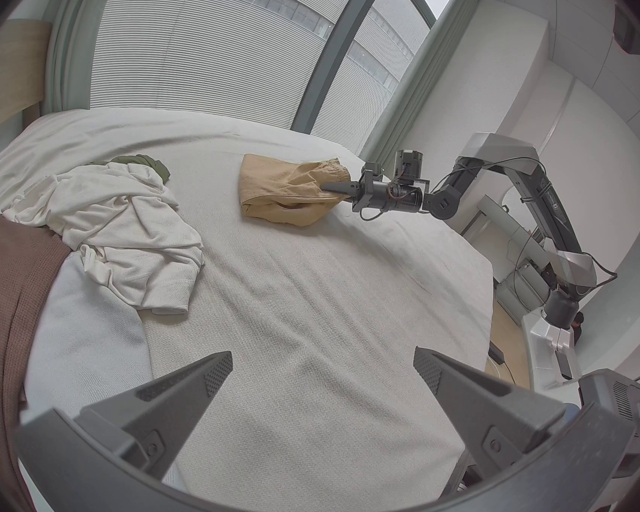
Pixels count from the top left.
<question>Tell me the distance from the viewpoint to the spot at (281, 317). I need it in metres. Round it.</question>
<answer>0.21</answer>
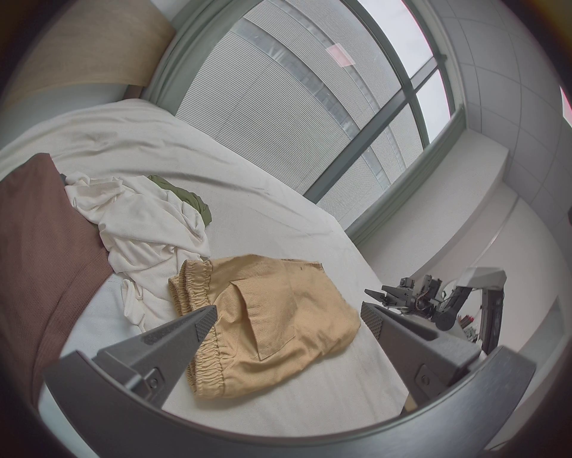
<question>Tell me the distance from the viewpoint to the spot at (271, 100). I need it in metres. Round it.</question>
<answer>0.90</answer>
